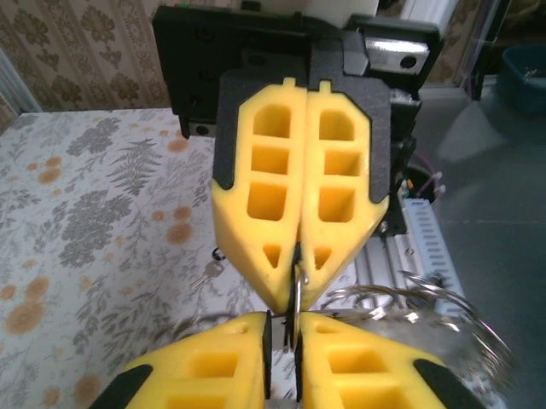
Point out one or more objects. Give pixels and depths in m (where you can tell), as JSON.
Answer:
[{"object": "keyring", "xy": [299, 285]}, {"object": "small silvery key", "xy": [210, 271], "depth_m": 0.457}]

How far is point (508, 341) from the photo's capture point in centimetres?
37.6

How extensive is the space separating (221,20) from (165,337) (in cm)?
38.3

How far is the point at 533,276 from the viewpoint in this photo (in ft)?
1.395

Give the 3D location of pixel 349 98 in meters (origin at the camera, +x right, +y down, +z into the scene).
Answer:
(0.023, -0.033, 0.102)

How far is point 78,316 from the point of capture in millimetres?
423

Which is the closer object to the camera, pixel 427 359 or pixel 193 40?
pixel 427 359

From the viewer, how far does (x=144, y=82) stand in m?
0.752

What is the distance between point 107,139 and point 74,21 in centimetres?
24.1

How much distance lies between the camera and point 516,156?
0.571 metres

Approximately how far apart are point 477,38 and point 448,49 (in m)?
0.053

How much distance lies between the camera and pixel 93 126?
2.308 feet

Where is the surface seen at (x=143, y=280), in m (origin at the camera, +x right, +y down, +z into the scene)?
(-0.181, 0.104, 0.453)

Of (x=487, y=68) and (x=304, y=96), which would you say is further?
(x=487, y=68)

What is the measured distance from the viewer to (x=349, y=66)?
10.5 cm

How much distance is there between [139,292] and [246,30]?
1.357 ft

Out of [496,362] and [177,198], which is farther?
[177,198]

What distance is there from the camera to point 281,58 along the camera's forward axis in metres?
0.110
